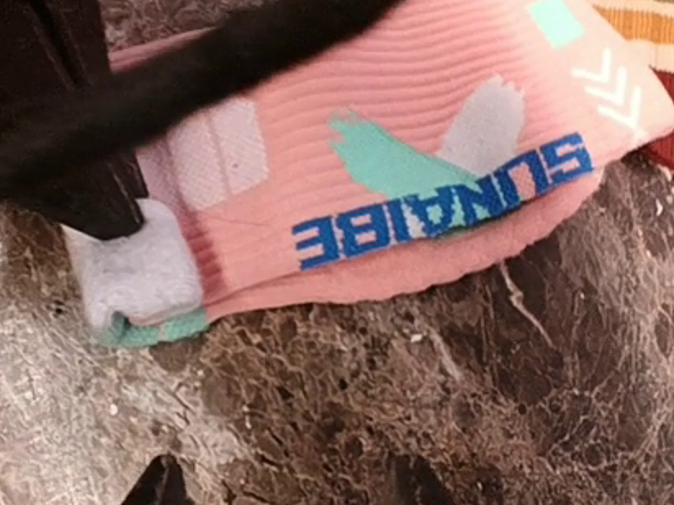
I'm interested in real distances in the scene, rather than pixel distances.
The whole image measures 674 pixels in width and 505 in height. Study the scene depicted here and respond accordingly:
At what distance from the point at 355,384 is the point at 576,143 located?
0.098 m

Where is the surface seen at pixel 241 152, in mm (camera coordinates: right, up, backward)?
(-27, 29, -159)

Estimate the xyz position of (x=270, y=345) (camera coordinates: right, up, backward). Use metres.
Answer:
(-0.019, -0.027, -0.161)

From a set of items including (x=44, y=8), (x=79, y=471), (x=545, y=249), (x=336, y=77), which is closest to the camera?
(x=44, y=8)

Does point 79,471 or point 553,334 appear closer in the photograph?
point 79,471

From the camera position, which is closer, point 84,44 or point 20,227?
point 84,44

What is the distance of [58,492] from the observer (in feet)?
0.456

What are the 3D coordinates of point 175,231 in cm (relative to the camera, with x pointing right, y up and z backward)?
(-4.1, 0.6, -14.0)

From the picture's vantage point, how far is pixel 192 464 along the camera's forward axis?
14.8 centimetres

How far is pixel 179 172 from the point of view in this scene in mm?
158

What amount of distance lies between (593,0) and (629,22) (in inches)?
0.72

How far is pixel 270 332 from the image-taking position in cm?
16.2

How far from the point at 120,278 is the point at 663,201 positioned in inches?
7.86

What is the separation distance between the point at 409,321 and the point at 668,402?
0.107m

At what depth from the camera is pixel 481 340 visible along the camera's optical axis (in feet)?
0.566

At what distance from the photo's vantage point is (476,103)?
0.548ft

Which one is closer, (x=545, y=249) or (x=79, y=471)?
(x=79, y=471)

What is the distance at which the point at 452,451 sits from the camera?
162mm

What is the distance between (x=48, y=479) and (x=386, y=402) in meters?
0.104

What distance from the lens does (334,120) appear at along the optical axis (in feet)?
0.528

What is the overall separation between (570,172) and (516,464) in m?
0.091

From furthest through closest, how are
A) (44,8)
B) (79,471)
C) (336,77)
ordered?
(336,77) > (79,471) > (44,8)

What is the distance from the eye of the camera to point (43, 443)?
0.467ft
